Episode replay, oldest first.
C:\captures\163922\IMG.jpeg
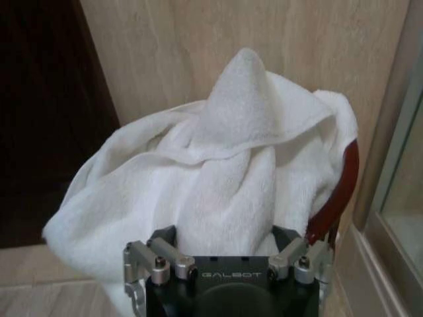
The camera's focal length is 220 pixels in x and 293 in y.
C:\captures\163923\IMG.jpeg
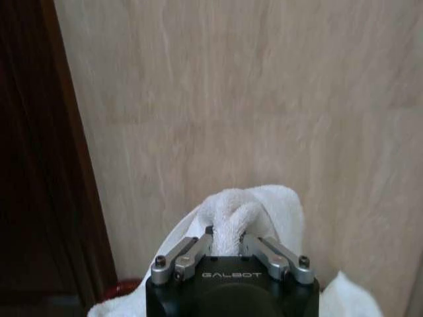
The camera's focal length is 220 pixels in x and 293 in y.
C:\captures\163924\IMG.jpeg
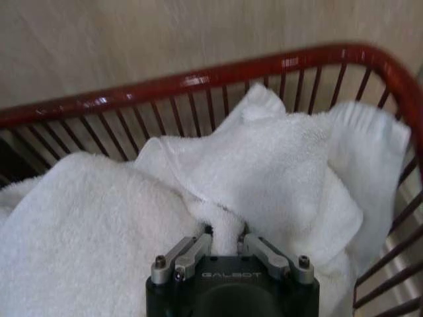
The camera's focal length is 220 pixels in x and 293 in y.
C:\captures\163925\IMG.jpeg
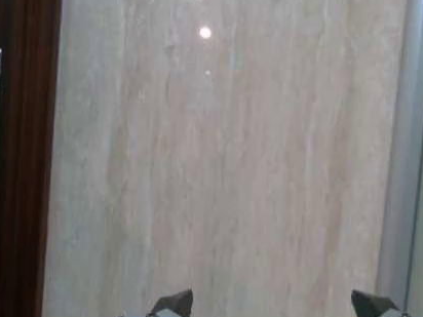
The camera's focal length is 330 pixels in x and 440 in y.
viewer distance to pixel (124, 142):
51.3 centimeters
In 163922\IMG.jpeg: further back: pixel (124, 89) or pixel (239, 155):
pixel (124, 89)
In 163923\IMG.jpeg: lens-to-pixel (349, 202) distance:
30.7 centimeters
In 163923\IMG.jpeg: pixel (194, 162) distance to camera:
31.3 centimeters
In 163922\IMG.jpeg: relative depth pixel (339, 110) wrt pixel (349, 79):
-7.8 centimeters
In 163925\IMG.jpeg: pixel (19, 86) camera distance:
49.9 centimeters
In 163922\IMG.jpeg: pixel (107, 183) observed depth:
23.9 centimeters
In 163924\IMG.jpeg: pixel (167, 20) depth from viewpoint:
21.5 centimeters
